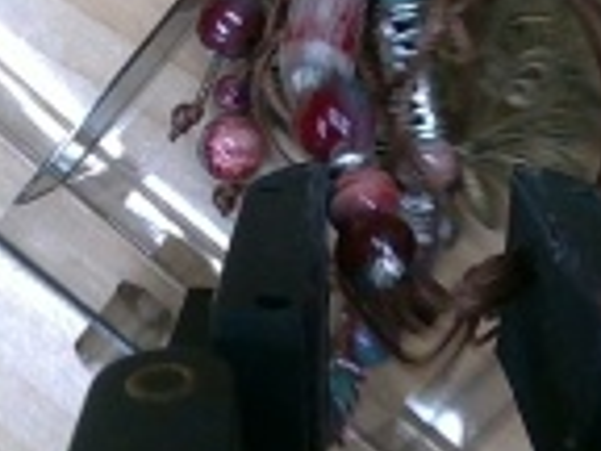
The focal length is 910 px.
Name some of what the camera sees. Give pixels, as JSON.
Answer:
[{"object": "beaded bracelet", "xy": [356, 127]}]

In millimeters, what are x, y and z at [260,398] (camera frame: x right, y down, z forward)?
(-3, 14, 77)

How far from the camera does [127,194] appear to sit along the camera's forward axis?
0.483ft

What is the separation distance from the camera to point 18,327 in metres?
0.153

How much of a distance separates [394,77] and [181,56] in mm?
40

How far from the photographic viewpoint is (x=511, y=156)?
0.137 m

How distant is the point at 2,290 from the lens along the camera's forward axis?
0.498 feet

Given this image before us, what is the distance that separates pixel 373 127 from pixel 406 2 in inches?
0.69

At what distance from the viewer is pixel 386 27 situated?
11.7cm

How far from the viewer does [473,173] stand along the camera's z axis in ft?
0.435

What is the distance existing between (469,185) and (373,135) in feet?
0.076

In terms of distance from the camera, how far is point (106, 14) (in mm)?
142

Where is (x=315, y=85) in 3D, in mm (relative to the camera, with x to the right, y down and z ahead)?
(2, -17, 112)

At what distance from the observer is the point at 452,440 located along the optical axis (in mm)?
152

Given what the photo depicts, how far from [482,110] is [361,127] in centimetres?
3.1
